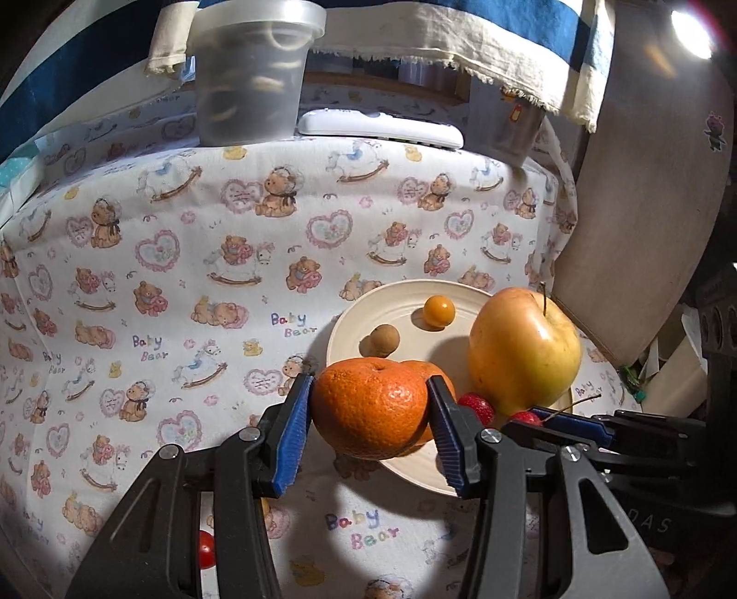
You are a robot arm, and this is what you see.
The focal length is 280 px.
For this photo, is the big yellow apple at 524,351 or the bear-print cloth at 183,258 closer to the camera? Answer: the big yellow apple
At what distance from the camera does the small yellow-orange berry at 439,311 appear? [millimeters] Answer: 236 millimeters
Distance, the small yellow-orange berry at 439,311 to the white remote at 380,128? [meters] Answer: 0.159 meters
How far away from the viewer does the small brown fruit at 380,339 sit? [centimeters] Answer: 20.7 centimeters
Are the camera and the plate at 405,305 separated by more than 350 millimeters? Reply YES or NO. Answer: NO
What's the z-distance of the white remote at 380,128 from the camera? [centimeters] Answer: 18.9 centimeters
